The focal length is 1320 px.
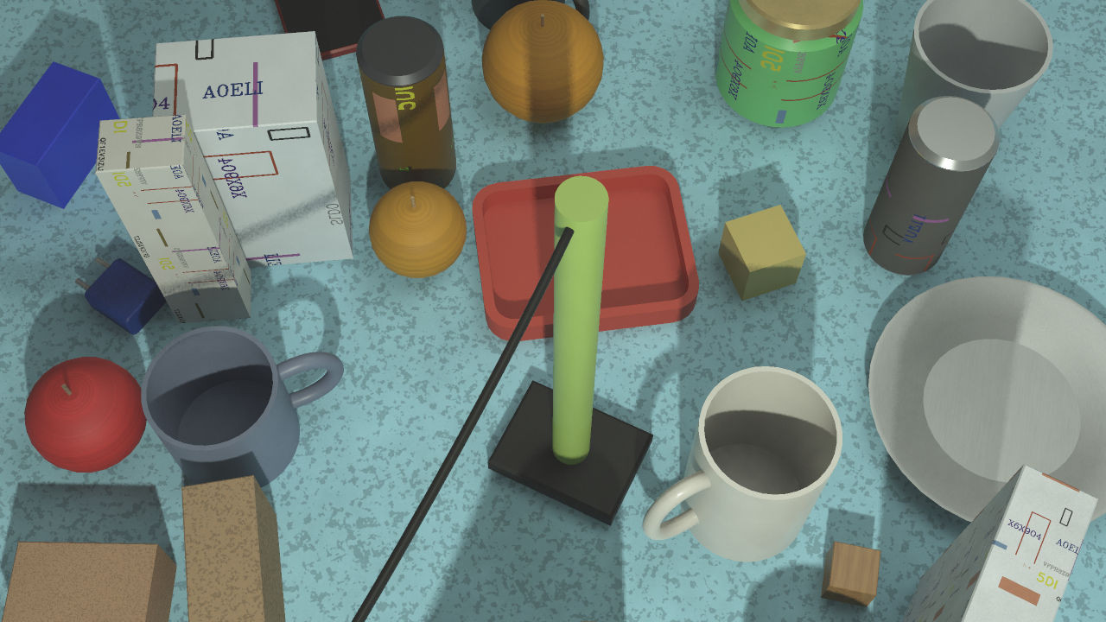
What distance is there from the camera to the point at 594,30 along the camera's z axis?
89.7cm

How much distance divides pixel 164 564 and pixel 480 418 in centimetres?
20.7

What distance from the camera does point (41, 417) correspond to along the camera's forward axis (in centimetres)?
76.6

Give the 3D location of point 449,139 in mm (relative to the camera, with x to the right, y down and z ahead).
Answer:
(-68, -113, 869)

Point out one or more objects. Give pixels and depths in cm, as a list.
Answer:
- block (761, 252): 84.0 cm
- cup (975, 55): 90.1 cm

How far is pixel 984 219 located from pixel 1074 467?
0.183m

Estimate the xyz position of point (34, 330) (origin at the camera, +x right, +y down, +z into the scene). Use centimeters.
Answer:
(-33.7, 1.3, 85.7)

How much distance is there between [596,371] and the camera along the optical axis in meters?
0.845

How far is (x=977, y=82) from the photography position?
36.03 inches

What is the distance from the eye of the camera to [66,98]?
875 millimetres

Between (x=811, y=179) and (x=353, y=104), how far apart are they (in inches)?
12.88

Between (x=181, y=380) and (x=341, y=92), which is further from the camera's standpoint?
(x=341, y=92)

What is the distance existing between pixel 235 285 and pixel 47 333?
0.453 feet

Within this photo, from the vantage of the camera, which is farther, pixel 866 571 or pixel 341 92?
pixel 341 92

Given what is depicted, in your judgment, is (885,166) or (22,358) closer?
(22,358)

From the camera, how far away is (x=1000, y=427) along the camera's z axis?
0.824 metres

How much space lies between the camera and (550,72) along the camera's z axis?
87.1 centimetres

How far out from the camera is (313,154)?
0.770m
